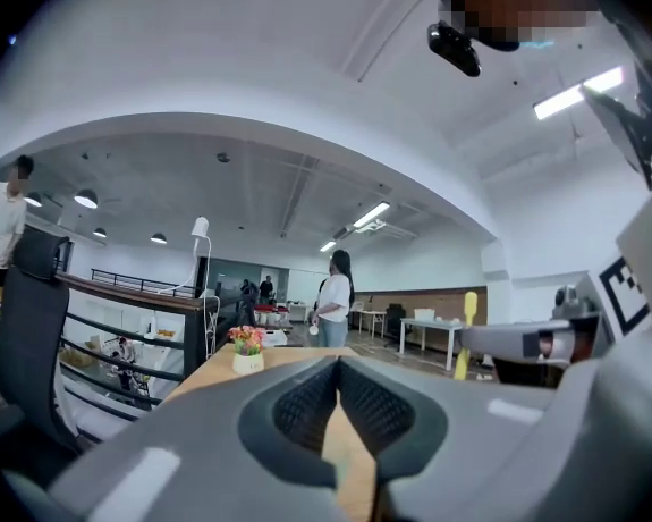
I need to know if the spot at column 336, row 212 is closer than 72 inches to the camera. no
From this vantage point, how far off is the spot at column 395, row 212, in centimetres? 392.8 centimetres
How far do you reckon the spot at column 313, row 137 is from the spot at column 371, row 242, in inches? 189.8 inches
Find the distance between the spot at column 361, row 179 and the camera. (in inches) 121.6 inches
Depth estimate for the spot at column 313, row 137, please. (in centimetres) 105.3 centimetres
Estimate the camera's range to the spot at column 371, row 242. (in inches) 220.3 inches
